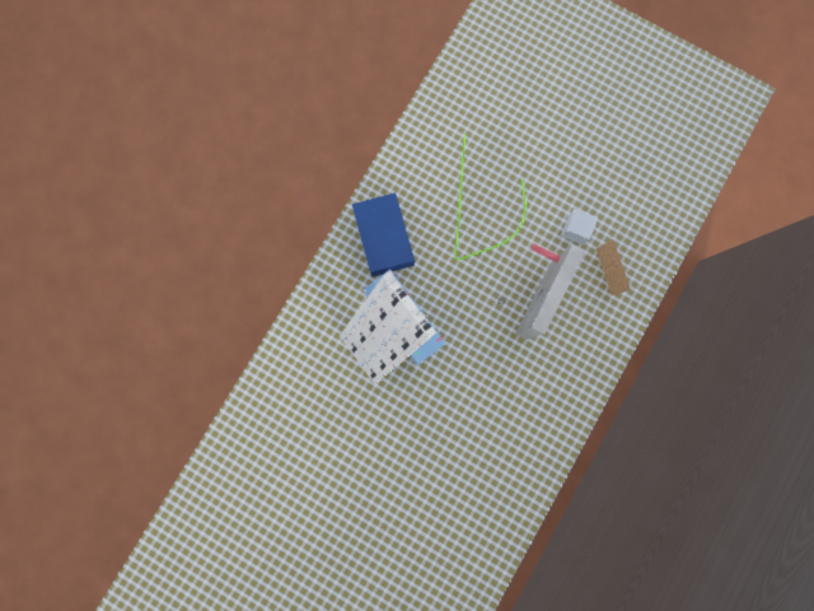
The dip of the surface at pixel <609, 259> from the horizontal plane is 79°.
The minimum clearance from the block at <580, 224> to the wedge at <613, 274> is 0.023 m.
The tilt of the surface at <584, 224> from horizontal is 0°.
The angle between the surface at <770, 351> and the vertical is 0°.
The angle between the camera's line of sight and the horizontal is 83°.
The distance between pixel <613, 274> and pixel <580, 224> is 0.100 m.
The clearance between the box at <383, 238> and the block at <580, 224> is 0.259 m.
